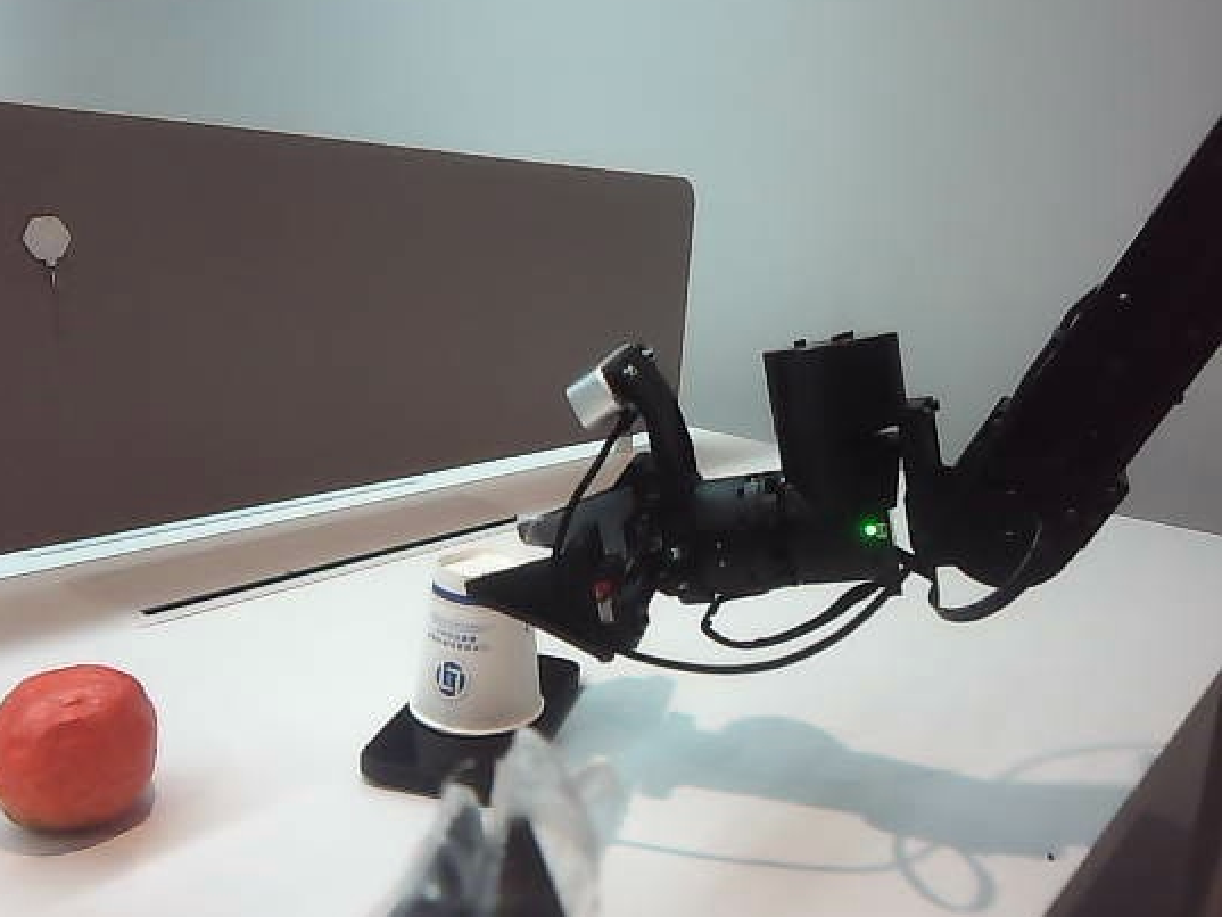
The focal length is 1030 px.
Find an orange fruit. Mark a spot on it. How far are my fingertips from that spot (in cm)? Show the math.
Where the fingertips would meet: at (487, 838), depth ≈ 9.5 cm
Orange fruit: at (71, 738), depth ≈ 44.6 cm
Forward = object depth - fingertip depth = 44.6 - 9.5 = 35.1 cm
Right of the fingertips ≈ -21.3 cm
Down from the fingertips ≈ 9.7 cm
Straight-line distance = √(forward² + right² + down²) = √(35.1² + (-21.3)² + 9.7²) = 42.2 cm
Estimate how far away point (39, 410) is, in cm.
75.5
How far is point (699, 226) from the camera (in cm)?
156.4
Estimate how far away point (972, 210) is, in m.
1.331
